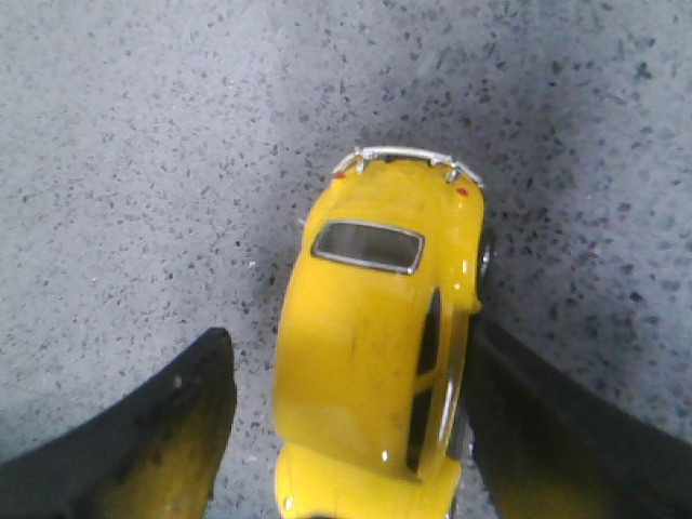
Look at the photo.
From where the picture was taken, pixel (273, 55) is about 6.4 in away.
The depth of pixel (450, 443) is 4.5 in.
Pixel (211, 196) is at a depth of 7.0 in.
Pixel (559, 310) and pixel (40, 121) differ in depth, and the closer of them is pixel (559, 310).
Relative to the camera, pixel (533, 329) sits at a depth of 5.3 in.
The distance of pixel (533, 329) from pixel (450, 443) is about 1.5 in.
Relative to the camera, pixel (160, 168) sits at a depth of 7.3 in.
